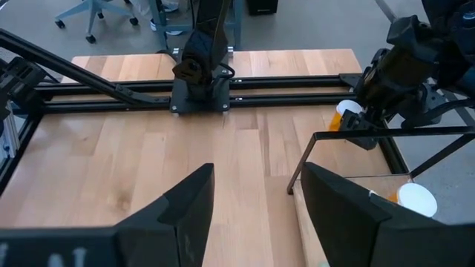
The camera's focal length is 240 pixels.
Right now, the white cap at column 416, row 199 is 31 centimetres from the gripper tips.
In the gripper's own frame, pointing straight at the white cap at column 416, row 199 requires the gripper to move down.
